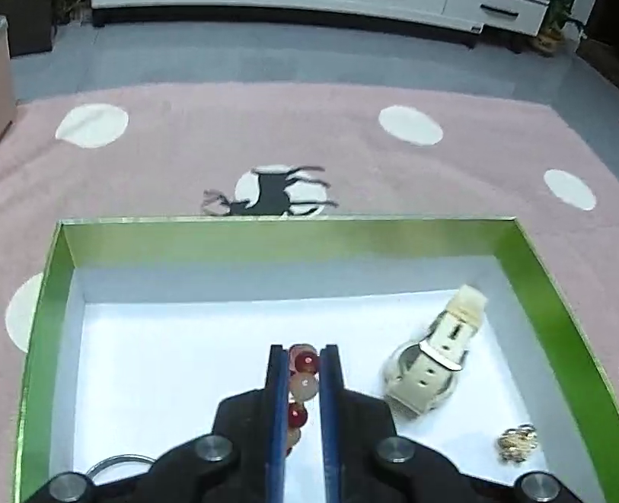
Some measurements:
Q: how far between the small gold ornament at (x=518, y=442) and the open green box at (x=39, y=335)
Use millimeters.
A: 259
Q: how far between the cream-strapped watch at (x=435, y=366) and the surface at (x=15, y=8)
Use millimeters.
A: 1647
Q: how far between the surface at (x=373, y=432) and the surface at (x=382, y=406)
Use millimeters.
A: 8
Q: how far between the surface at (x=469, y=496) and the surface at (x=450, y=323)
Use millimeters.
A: 178
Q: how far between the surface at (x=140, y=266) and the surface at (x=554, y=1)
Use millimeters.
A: 2661
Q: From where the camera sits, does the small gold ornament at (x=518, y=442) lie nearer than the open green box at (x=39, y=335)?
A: No
